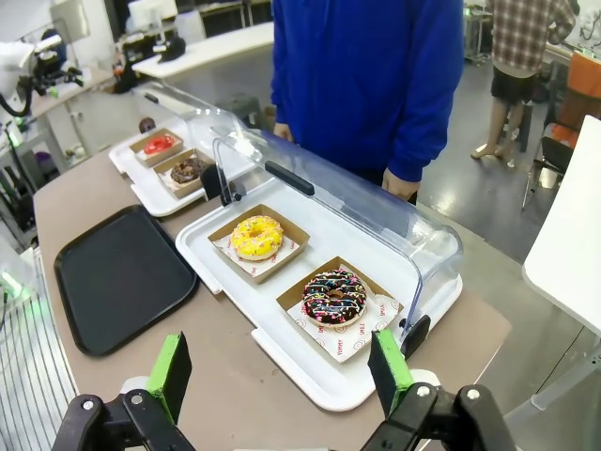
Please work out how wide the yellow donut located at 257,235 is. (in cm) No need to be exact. about 9 centimetres
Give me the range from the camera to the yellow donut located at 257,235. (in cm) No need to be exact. about 61 centimetres
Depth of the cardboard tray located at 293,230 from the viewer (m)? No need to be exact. about 0.60 metres
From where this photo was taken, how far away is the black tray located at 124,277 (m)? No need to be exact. about 0.59 metres
